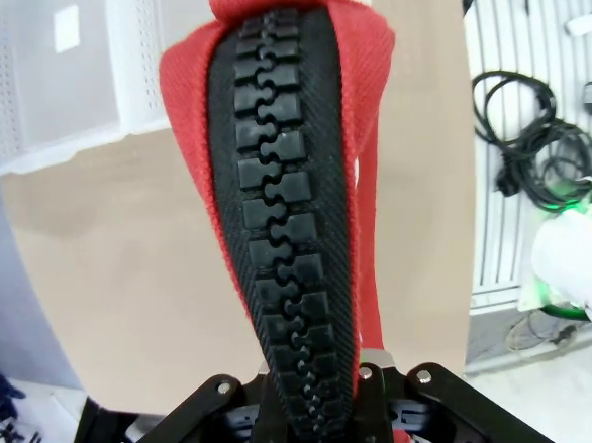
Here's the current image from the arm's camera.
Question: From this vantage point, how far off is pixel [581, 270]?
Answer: Around 408 millimetres.

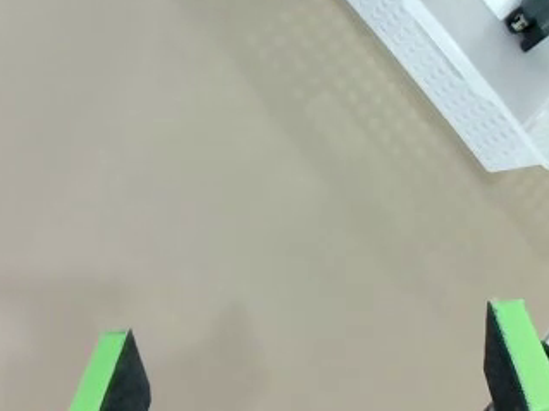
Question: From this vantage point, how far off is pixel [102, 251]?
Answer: Around 374 millimetres.

